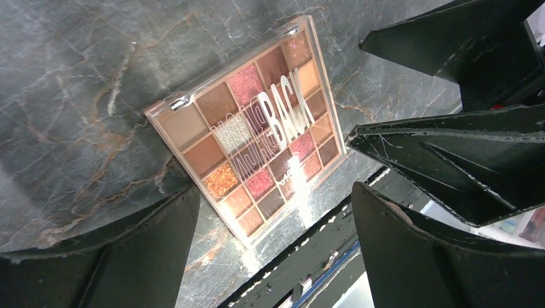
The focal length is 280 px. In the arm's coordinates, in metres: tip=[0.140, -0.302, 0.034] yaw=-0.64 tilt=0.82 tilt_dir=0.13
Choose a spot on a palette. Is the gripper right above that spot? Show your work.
Palette: at (249, 128)
Spot straight below the gripper: (246, 173)
Error right in the picture ~ 0.003 m
Error up in the picture ~ 0.028 m
Picture right, in the arm's axes = (cos(yaw), sin(yaw)) = (cos(-0.64), sin(-0.64)) = (0.802, -0.597)
Picture up, in the arm's axes = (-sin(yaw), cos(yaw)) = (0.597, 0.802)
Move = error right * picture right + error up * picture up = 0.003 * (0.802, -0.597) + 0.028 * (0.597, 0.802) = (0.019, 0.021) m
Goal = tip + move = (0.140, -0.302) + (0.019, 0.021) = (0.159, -0.281) m
Distance to move = sqrt(0.019**2 + 0.021**2) = 0.028 m
Lined up (within 0.02 m)? 0.028 >= 0.02, so no
